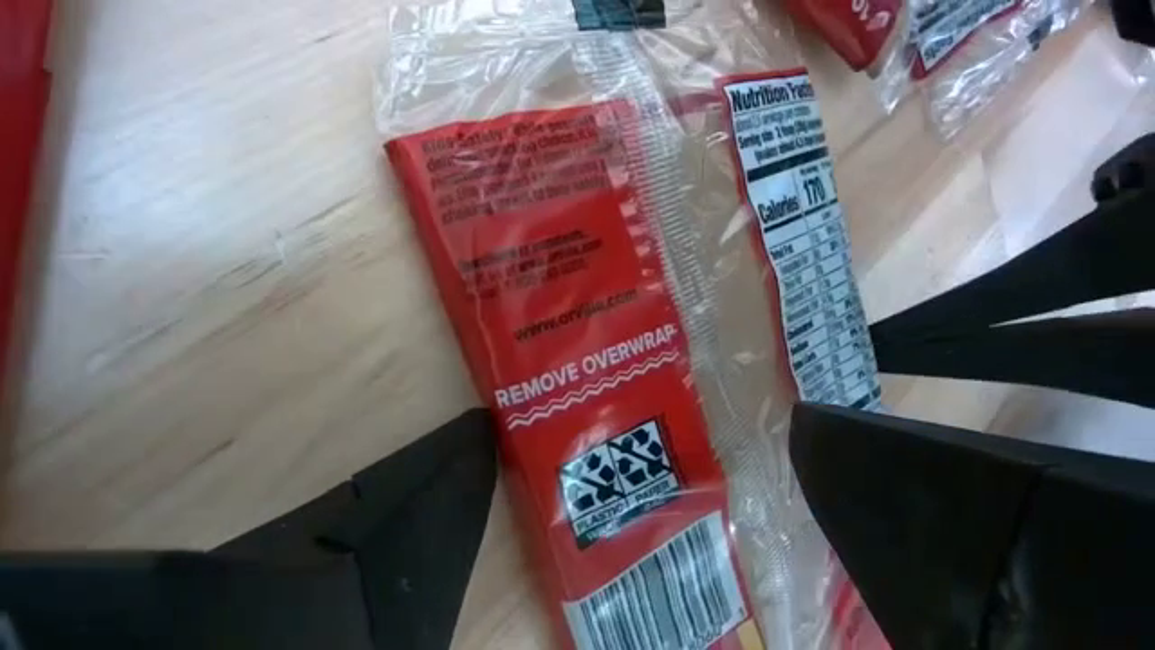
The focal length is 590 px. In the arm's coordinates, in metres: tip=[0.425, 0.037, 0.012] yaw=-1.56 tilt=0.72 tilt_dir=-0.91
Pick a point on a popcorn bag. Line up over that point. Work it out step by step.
Popcorn bag: at (621, 343)
Where the gripper would land: (636, 432)
Error right in the picture ~ -0.006 m
Error up in the picture ~ 0.016 m
Picture right, in the arm's axes = (cos(yaw), sin(yaw)) = (cos(-1.56), sin(-1.56)) = (0.011, -1.000)
Picture up, in the arm's axes = (-sin(yaw), cos(yaw)) = (1.000, 0.011)
Move = error right * picture right + error up * picture up = -0.006 * (0.011, -1.000) + 0.016 * (1.000, 0.011) = (0.016, 0.006) m
Target = tip + move = (0.425, 0.037) + (0.016, 0.006) = (0.441, 0.043) m
Length of the move = sqrt(0.016**2 + 0.006**2) = 0.017 m
Lined up already (within 0.02 m)? 0.017 < 0.02, so yes
